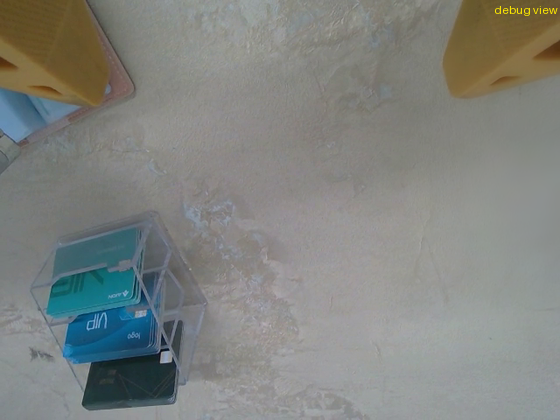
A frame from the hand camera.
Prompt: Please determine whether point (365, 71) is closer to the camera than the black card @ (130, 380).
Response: Yep.

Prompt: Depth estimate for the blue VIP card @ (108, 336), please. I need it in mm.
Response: Roughly 258 mm.

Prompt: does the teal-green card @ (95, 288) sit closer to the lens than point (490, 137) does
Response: Nope.

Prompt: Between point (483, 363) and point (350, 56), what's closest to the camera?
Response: Point (350, 56) is nearer.

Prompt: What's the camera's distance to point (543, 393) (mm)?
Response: 286 mm.

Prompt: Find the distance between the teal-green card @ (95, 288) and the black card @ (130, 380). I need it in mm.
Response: Approximately 75 mm.

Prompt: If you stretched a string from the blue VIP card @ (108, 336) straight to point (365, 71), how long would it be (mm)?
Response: Approximately 260 mm.

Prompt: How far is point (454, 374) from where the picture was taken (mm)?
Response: About 292 mm from the camera.

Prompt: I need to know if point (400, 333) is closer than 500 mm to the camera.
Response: Yep.

